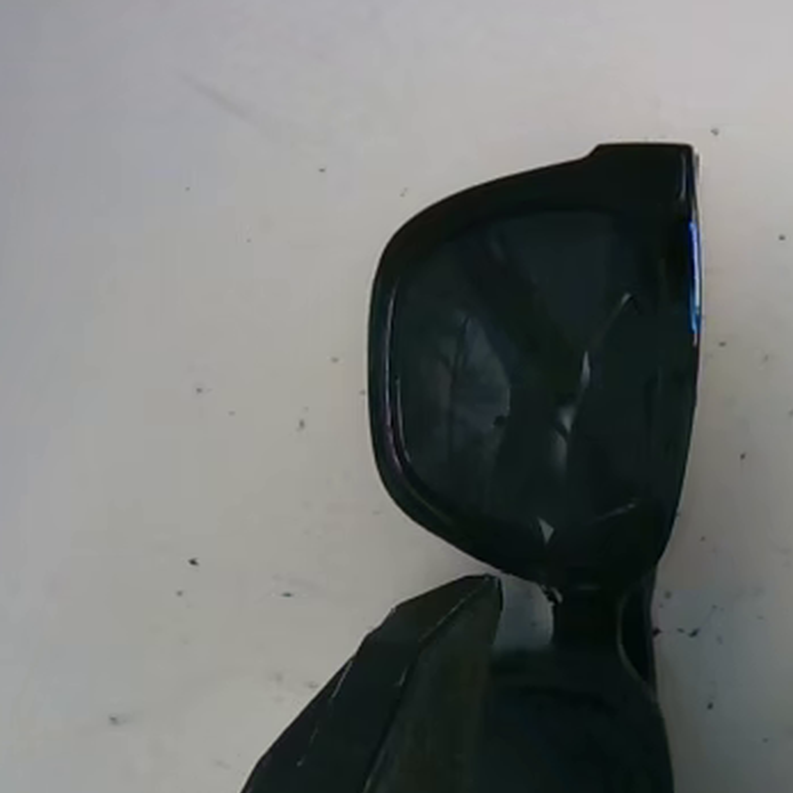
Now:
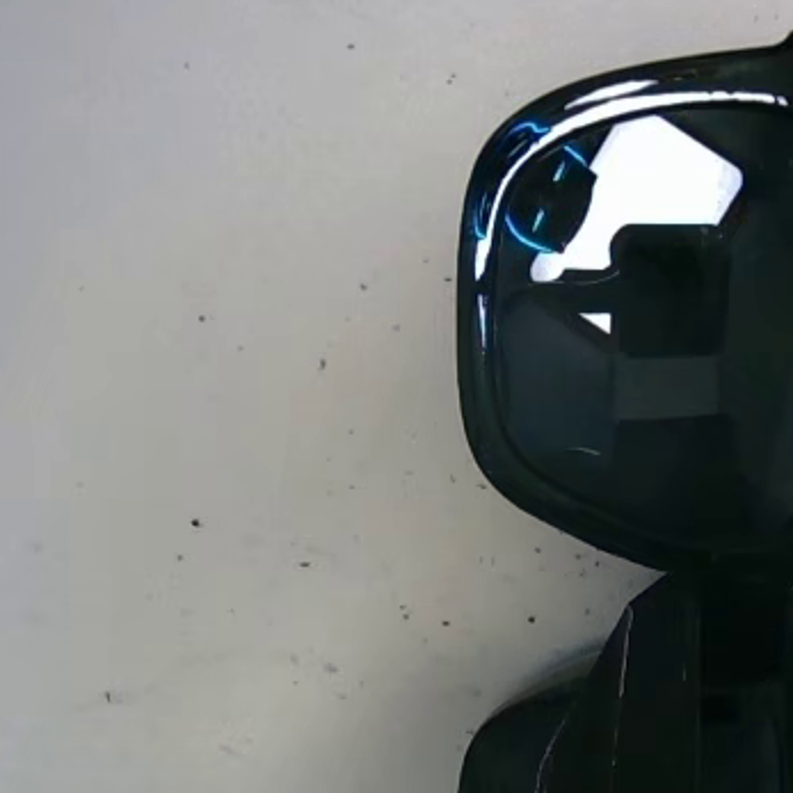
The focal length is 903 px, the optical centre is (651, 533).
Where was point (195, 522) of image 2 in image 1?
[192, 561]
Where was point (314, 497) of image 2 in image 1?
[295, 535]
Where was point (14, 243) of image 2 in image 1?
[42, 333]
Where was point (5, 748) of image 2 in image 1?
[21, 771]
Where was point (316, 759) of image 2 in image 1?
hidden
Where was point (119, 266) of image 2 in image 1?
[130, 348]
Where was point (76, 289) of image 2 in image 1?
[93, 368]
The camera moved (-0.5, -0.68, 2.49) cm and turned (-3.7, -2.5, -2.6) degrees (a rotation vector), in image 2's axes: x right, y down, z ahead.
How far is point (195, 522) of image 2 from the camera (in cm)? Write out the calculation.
In image 1: (192, 561)
Lens distortion: small
With the camera's turn undone = (192, 561) rotated by (3.7, 2.5, 2.6) degrees = (241, 483)
Disparity in x = 241 − 195 = 46 px
Pixels from centre = 241 − 651 = -410 px
Depth = (focal length × move right − pixels from centre × move ahead) ÷ disparity = (903 × (-0.5) − (-410) × 2.49) ÷ 46 = (-451.5 − (-1020.9)) ÷ 46 = 569.4 ÷ 46 = 12.4 cm
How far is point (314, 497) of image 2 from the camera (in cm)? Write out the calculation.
In image 1: (295, 535)
Lens distortion: small
With the camera's turn undone = (295, 535) rotated by (3.7, 2.5, 2.6) degrees = (341, 462)
Disparity in y = 462 − 497 = -35 px
Pixels from centre = 462 − 533 = -71 px
Depth = (focal length × move down − pixels from centre × move ahead) ÷ disparity = (903 × (-0.68) − (-71) × 2.49) ÷ (-35) = (-614.04 − (-176.79)) ÷ (-35) = -437.25 ÷ (-35) = 12.5 cm
